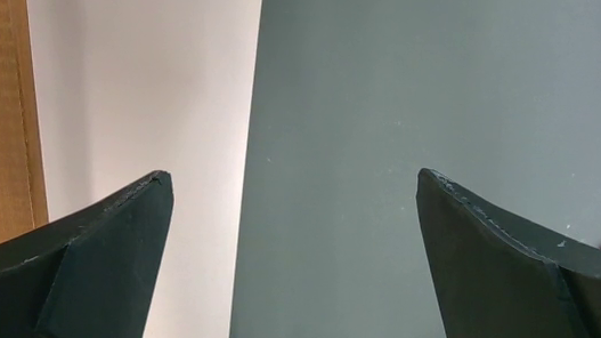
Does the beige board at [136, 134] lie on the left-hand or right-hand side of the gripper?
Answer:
Left.
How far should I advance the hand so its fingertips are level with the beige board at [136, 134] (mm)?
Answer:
78 mm.
